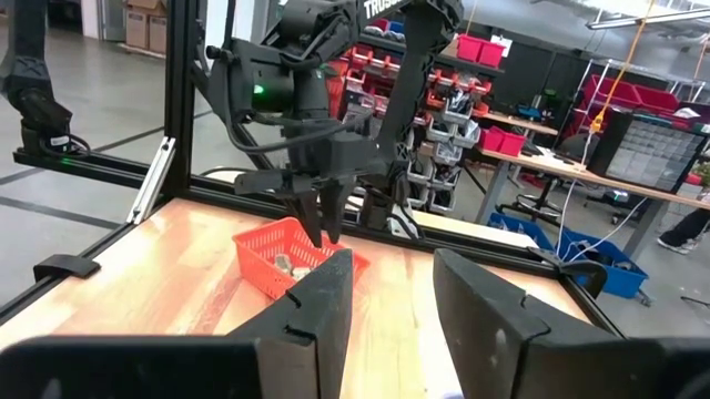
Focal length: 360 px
Measured along the approach axis, the fingertips are short of the orange bin at [280, 237] by 37.5cm.
The arm's lateral step to align the jaws with the orange bin at [280, 237] is 12.3cm left.
